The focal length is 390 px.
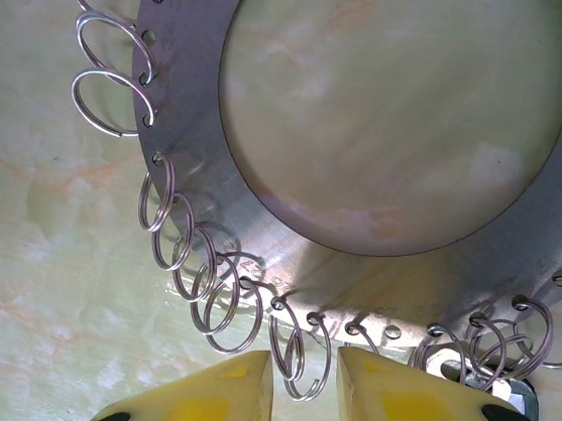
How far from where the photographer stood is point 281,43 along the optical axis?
105mm

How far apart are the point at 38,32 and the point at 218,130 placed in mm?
65

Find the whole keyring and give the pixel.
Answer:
(186, 188)

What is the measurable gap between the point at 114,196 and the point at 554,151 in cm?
12.6

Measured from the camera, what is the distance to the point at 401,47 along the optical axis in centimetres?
9.8

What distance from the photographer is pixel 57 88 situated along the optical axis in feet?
0.41

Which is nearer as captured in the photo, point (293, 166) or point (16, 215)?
point (293, 166)

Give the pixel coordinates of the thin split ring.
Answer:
[297,360]

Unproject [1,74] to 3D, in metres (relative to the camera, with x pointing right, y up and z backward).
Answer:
(-0.090, 0.044, -0.130)

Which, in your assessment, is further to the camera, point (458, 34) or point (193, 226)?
point (193, 226)

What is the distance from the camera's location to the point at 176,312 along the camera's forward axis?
5.21 inches

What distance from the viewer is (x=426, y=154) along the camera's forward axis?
10.1 cm

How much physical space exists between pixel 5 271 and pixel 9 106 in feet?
0.20

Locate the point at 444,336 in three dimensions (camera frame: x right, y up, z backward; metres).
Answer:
(0.047, -0.036, -0.110)

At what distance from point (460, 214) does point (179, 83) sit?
86 millimetres

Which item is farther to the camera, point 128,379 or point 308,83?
point 128,379

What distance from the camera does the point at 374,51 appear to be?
0.10 metres

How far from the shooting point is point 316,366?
0.12m

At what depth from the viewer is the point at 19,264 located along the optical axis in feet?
0.48
